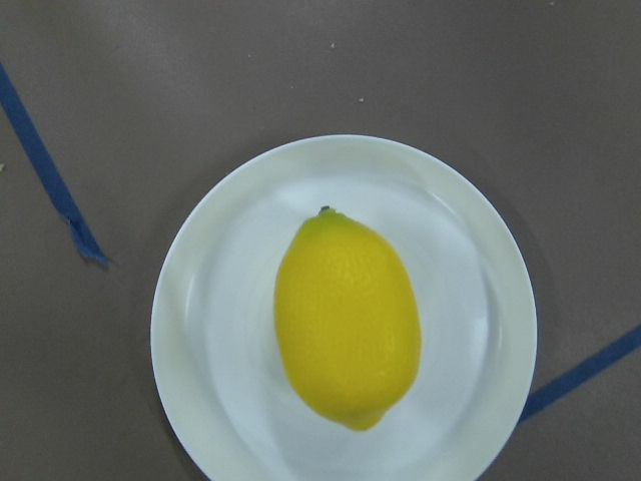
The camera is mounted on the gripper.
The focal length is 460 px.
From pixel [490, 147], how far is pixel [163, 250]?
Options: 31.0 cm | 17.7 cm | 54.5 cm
17.7 cm
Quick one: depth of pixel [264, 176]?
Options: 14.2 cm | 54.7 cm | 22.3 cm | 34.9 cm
22.3 cm
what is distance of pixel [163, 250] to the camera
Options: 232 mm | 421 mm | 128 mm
232 mm
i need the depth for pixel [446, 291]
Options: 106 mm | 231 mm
231 mm
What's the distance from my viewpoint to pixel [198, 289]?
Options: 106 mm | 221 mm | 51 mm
221 mm
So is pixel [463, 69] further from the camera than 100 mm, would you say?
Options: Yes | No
Yes
